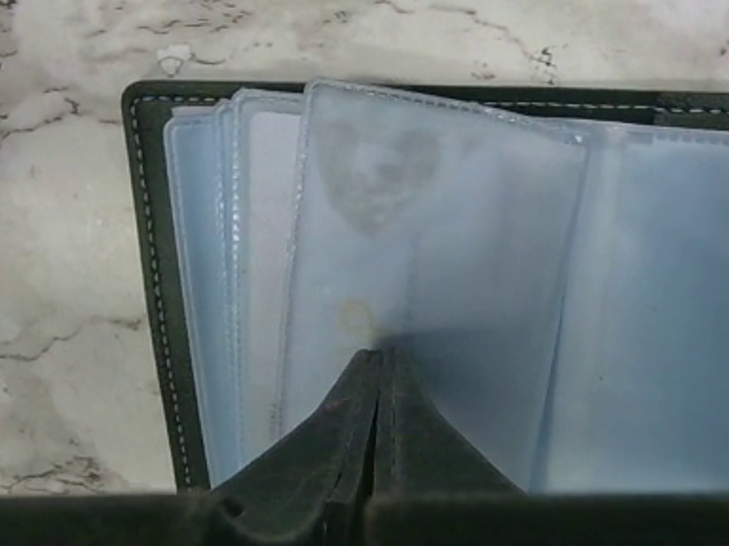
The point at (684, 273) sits 13 cm from the camera.
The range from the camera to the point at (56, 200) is 17 cm.
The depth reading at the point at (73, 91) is 16 cm.
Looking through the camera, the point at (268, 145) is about 14 cm away.
